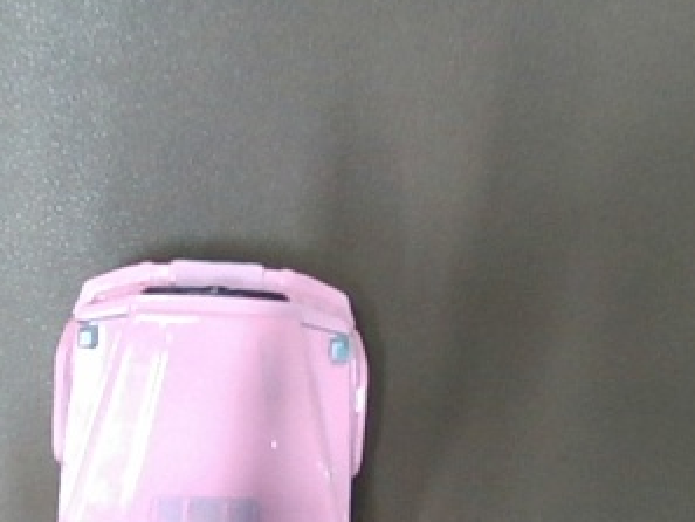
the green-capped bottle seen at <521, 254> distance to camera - Not in frame.
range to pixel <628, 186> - 167 mm.
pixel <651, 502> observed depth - 173 mm.
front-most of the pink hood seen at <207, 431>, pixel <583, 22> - The pink hood seen at <207, 431>.
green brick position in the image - Not in the image.
